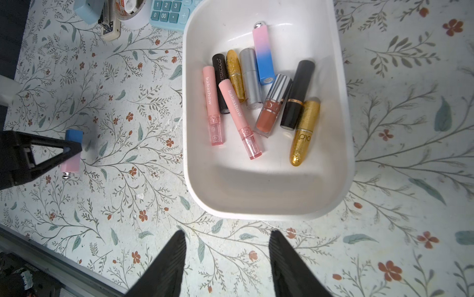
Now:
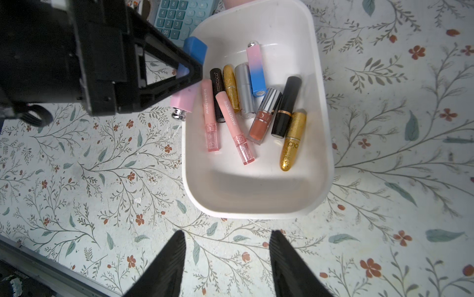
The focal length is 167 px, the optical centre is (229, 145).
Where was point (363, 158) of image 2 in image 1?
[384, 152]
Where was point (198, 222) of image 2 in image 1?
[202, 219]
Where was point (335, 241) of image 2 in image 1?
[350, 242]
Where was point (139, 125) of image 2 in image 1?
[139, 117]
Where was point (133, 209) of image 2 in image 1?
[136, 204]
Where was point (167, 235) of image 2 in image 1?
[171, 232]
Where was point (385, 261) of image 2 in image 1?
[407, 265]
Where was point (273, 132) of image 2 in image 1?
[282, 123]
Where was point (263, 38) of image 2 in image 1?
[271, 18]
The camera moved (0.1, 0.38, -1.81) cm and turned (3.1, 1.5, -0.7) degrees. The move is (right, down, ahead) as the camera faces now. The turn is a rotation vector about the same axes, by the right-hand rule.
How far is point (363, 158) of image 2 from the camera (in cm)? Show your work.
Match in image 1: (384, 152)
Lens distortion: small
Corrected for the turn = (384, 152) rotated by (-3.1, -1.5, 0.7) degrees = (376, 163)
Shift in x = 376 - 363 = 13 px
Pixels from centre = 376 - 229 = 147 px
Depth = (focal length * move right - pixels from centre * move ahead) / shift = (167 * 0.1 - 147 * (-1.81)) / 13 = (16.7 - (-266.07)) / 13 = 282.77 / 13 = 21.8 cm
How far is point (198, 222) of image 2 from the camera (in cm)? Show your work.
Match in image 1: (202, 219)
Lens distortion: small, but non-square pixels can throw off triangulation
Depth by eye ≈ 26.0 cm
